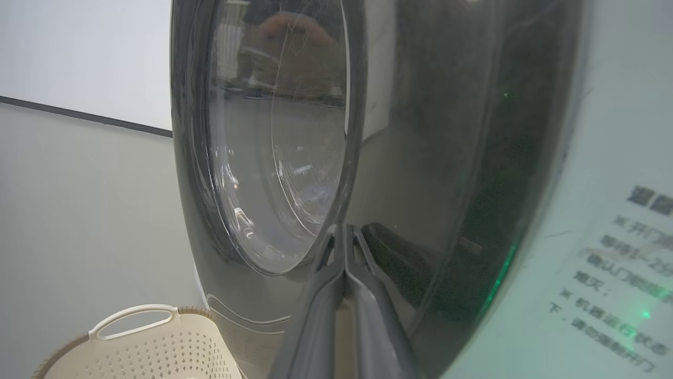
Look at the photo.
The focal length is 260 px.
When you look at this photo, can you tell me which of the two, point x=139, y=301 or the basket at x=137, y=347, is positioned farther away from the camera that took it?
point x=139, y=301
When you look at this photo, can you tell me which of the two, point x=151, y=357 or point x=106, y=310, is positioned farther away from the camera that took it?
point x=106, y=310
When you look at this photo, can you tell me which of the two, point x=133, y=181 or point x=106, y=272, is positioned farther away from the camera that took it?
point x=133, y=181
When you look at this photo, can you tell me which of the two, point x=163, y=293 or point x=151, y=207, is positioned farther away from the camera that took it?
point x=151, y=207
